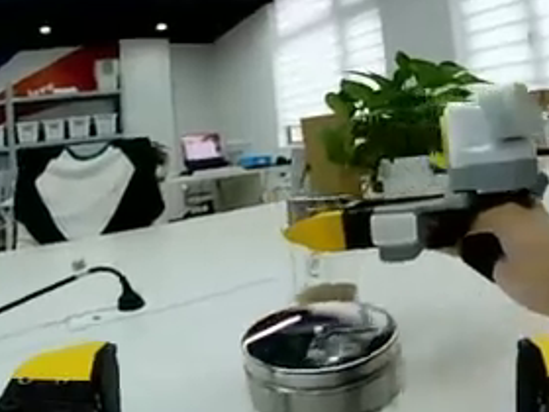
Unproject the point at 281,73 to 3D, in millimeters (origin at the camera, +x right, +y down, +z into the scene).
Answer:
(58, -1403, 4239)

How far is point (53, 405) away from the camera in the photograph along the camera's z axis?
76mm

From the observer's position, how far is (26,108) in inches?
167.72

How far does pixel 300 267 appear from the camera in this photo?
1.052ft

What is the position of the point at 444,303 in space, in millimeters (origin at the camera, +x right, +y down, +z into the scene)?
(179, 108, 410)

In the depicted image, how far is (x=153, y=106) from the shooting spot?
503.0 centimetres

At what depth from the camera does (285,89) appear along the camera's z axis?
4236 millimetres

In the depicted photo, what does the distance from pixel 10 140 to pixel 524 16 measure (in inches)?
197.59

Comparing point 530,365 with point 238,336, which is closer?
point 530,365

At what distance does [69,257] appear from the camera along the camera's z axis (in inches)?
31.45

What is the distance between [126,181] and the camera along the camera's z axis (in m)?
1.131

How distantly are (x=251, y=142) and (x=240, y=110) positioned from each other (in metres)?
0.471

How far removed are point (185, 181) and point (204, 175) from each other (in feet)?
0.513

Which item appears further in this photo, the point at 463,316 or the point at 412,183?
the point at 412,183

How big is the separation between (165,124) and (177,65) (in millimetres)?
893

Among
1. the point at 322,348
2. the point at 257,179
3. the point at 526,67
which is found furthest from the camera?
the point at 257,179

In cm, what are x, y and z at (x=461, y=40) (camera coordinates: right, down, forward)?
(121.1, -107.2, 233.4)

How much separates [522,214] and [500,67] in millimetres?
2421

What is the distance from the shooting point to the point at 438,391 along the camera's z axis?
26.3 centimetres

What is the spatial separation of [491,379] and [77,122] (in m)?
5.057

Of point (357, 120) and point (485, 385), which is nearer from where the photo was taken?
point (485, 385)

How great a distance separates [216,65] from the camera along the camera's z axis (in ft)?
18.210

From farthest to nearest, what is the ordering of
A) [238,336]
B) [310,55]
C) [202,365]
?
[310,55]
[238,336]
[202,365]
